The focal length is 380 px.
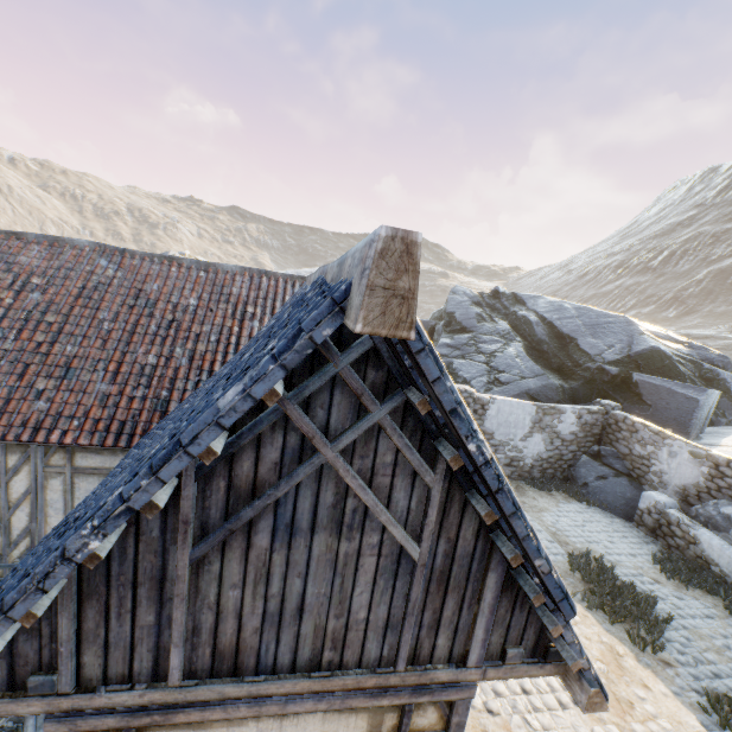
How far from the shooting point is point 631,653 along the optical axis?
724cm

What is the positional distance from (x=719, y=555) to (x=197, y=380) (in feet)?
43.8

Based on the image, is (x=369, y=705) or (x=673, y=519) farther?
(x=673, y=519)

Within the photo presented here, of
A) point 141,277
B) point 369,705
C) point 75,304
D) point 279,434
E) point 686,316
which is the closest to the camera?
point 279,434

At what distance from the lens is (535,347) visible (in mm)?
19186

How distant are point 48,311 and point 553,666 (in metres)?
8.96

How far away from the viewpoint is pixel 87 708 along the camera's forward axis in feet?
8.15

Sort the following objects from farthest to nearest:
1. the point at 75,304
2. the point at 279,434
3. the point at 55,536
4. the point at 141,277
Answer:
the point at 141,277, the point at 75,304, the point at 55,536, the point at 279,434

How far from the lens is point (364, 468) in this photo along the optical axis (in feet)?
8.32

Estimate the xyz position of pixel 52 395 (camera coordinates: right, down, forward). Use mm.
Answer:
(-5094, 483, 6204)

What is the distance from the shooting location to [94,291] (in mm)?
7405

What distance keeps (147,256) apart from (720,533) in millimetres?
15793

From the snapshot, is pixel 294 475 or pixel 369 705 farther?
pixel 369 705

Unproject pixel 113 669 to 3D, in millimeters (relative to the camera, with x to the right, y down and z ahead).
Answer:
(-1658, 1994, 2516)

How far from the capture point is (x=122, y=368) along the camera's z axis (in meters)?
6.68

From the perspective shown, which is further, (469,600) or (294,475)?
(469,600)

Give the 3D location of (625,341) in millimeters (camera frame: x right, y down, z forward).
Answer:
(11979, -1147, 17434)

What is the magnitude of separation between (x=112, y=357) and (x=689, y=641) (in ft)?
41.1

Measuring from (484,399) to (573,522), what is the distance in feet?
14.9

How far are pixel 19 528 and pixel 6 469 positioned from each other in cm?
105

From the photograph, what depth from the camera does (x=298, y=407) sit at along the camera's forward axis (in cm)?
235

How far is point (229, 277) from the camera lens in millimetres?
8429

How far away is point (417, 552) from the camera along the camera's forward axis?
271cm
